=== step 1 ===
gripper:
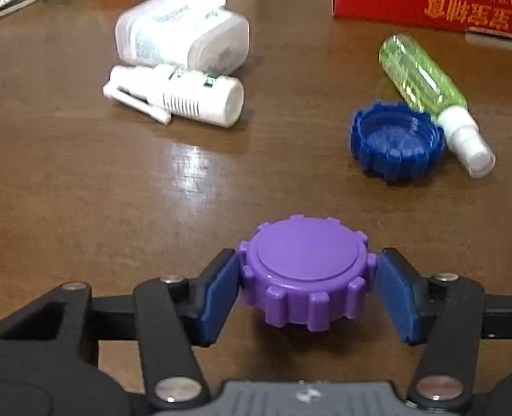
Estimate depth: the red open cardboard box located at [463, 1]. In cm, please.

34.1

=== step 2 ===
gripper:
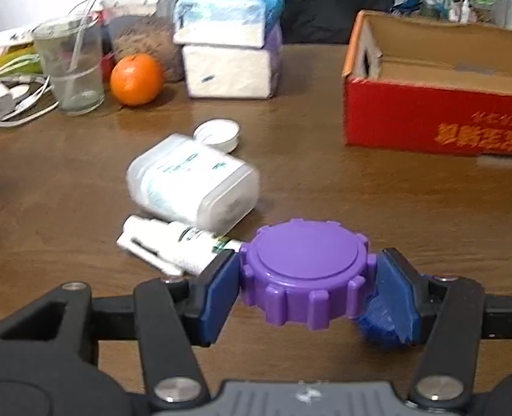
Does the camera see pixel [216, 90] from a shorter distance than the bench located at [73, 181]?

no

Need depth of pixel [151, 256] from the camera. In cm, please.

30.9

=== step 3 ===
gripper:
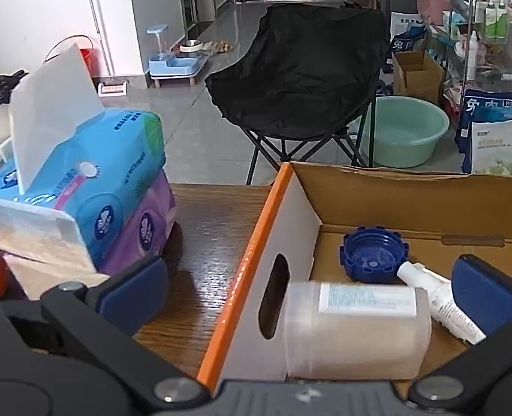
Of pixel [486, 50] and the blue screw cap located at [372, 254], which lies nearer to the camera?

blue screw cap located at [372, 254]

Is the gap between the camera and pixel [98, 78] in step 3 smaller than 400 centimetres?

yes

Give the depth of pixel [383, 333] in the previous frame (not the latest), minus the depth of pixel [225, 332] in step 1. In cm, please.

5.3

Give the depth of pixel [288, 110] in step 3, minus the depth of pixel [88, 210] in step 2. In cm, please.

100.3

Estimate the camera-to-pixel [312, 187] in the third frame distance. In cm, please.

36.7

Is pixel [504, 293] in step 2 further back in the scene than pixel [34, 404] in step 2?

yes

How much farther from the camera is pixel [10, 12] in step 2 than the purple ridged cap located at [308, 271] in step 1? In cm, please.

257.8

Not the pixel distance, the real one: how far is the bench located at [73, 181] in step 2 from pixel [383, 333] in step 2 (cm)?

30.5

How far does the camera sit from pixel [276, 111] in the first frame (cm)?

28.6

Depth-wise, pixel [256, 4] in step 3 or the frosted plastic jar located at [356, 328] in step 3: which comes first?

frosted plastic jar located at [356, 328] in step 3

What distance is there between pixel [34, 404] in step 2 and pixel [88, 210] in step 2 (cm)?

32.8

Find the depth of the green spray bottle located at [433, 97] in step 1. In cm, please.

25.2

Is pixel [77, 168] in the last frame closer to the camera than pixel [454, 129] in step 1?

no

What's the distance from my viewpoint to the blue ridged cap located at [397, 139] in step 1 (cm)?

24.8

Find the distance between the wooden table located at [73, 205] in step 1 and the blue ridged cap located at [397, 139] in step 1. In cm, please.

18.8

